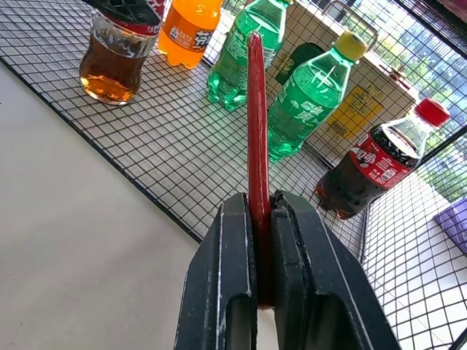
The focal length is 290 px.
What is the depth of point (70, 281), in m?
0.163
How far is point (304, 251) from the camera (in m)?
0.065
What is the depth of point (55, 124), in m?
0.230
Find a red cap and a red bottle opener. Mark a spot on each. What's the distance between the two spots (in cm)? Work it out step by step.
Red cap: at (432, 112), depth ~ 27.7 cm
Red bottle opener: at (255, 109), depth ~ 9.5 cm
Difference in the image plane ~ 19.0 cm
Depth difference = 27.7 - 9.5 = 18.2 cm
Distance = sqrt(difference in the image plane**2 + depth difference**2) = sqrt(19.0**2 + 18.2**2) = 26.3 cm
